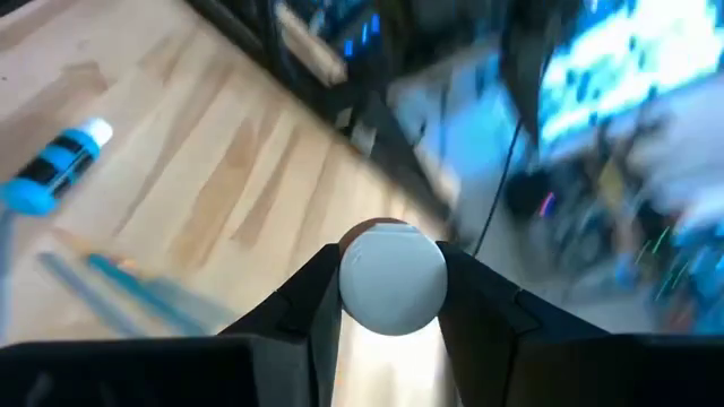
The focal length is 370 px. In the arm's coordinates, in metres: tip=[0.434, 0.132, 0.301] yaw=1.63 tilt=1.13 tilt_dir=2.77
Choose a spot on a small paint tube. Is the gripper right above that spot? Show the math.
Small paint tube: at (391, 278)
Where the gripper would land: (122, 380)
Offset right in the image ~ -0.011 m, ignoring height (the point only appears right of the landing spot because of the viewpoint)
Offset up in the image ~ -0.010 m, ignoring height (the point only appears above the landing spot because of the viewpoint)
Image right, in the arm's axes = (cos(yaw), sin(yaw)) = (cos(1.63), sin(1.63)) = (-0.059, 0.998)
Image up, in the arm's axes = (-sin(yaw), cos(yaw)) = (-0.998, -0.059)
Move = offset right * image right + offset up * image up = -0.011 * (-0.059, 0.998) + (-0.010) * (-0.998, -0.059) = (0.011, -0.010) m
Target = tip + move = (0.434, 0.132) + (0.011, -0.010) = (0.445, 0.122) m
Length of the move = sqrt(0.011**2 + (-0.010)**2) = 0.015 m
Lined up (within 0.02 m)? 0.015 < 0.02, so yes
